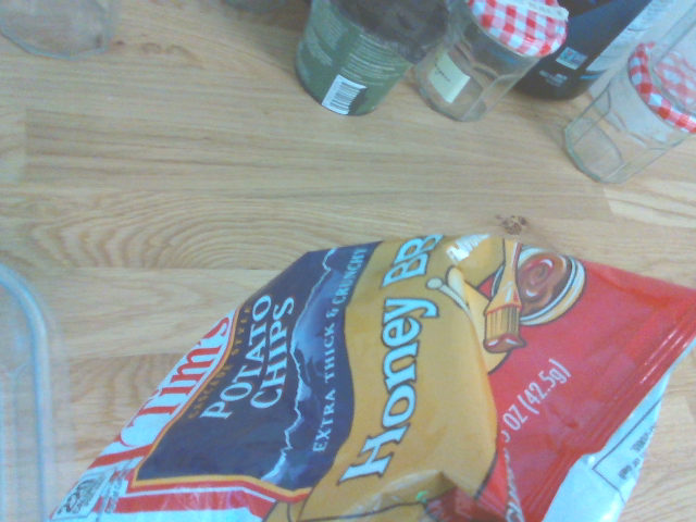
(1) i need the depth for pixel (73, 144)
No need to be exact.
Solution: 15 inches
(2) i need the depth for pixel (154, 53)
No need to be exact.
Solution: 17 inches
(3) i need the depth for pixel (241, 250)
No need to be exact.
Solution: 15 inches
